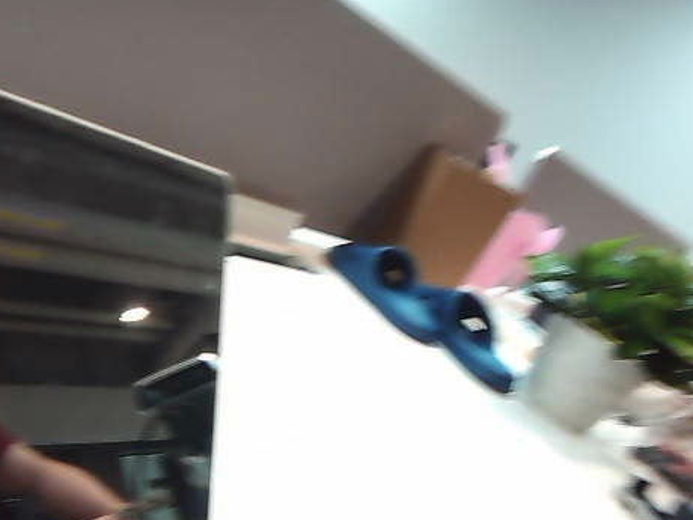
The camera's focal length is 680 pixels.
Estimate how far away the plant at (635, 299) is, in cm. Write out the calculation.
Actual size ≈ 13.3 cm
Edge pixels: (610, 343), (665, 251)
Apparent size = √((665 − 610)² + (343 − 251)²) = 107 px
Depth = focal length × actual size / apparent size = 680 × 13.3 / 107 = 84.5 cm
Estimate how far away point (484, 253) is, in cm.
120.7
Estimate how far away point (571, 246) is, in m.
1.56
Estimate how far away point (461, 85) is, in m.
1.10
